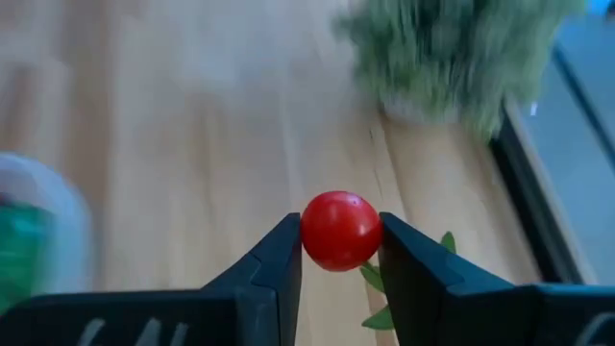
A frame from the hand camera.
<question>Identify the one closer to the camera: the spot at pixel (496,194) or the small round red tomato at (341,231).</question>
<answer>the small round red tomato at (341,231)</answer>
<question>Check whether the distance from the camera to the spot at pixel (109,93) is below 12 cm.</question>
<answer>no</answer>
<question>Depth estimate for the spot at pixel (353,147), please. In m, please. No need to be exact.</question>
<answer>about 0.27 m</answer>
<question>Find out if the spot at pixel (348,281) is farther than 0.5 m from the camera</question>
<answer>no</answer>
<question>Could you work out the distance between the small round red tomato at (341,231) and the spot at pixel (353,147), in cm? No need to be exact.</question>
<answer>about 18 cm</answer>
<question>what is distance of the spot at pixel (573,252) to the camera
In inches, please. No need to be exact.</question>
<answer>about 10 in</answer>
